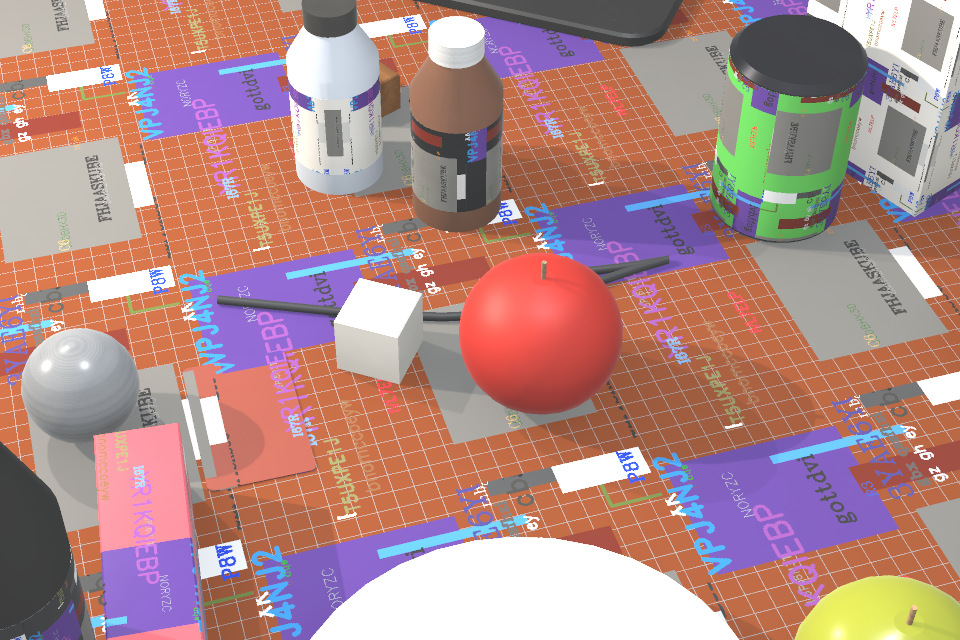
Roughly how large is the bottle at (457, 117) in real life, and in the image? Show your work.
True span: about 12.5 cm
Edges: (457, 16), (457, 231)
Apparent span = 231 - 16 = 215 px
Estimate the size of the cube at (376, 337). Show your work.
True span: about 4.8 cm
Edges: (367, 375), (389, 285)
Apparent span = sqrt((389 - 367)^2 + (375 - 285)^2) = 93 px
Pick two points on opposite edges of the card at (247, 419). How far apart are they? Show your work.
True span: about 5.4 cm
Edges: (195, 431), (299, 409)
Apparent span = sqrt((299 - 195)^2 + (431 - 409)^2) = 106 px
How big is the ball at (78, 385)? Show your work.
True span: about 5.6 cm
Edges: (26, 409), (133, 360)
Apparent span = sqrt((133 - 26)^2 + (409 - 360)^2) = 118 px
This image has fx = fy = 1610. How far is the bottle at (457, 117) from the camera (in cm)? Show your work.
Depth = focal length * true span / apparent span = 1610 * 12.5 / 215 = 93.6 cm
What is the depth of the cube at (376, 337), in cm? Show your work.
Depth = focal length * true span / apparent span = 1610 * 4.8 / 93 = 83.1 cm
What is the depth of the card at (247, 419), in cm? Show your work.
Depth = focal length * true span / apparent span = 1610 * 5.4 / 106 = 82.0 cm
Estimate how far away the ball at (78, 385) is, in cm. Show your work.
Depth = focal length * true span / apparent span = 1610 * 5.6 / 118 = 76.4 cm
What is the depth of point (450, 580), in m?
0.722
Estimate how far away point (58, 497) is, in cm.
77.9
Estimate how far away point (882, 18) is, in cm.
88.4
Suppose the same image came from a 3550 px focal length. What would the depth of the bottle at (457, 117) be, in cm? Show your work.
Depth = focal length * true span / apparent span = 3550 * 12.5 / 215 = 206.4 cm
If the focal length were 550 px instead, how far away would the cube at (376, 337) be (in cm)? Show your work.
Depth = focal length * true span / apparent span = 550 * 4.8 / 93 = 28.4 cm
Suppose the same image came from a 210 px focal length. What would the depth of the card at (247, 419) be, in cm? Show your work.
Depth = focal length * true span / apparent span = 210 * 5.4 / 106 = 10.7 cm
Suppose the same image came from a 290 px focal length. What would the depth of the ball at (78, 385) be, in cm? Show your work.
Depth = focal length * true span / apparent span = 290 * 5.6 / 118 = 13.8 cm
